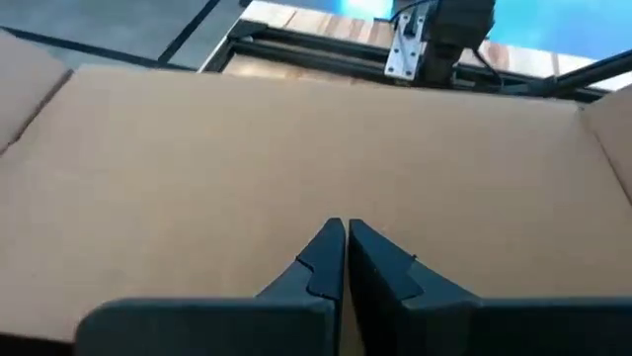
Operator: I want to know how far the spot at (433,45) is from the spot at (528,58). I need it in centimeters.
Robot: 23.6 cm
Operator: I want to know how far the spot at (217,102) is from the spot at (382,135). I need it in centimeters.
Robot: 7.9 cm
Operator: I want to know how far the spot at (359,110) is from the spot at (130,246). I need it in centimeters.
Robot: 11.1 cm
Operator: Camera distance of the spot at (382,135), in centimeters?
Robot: 14.5 cm
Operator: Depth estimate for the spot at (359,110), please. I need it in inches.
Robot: 6.0 in
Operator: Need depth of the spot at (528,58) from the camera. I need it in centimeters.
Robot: 58.7 cm
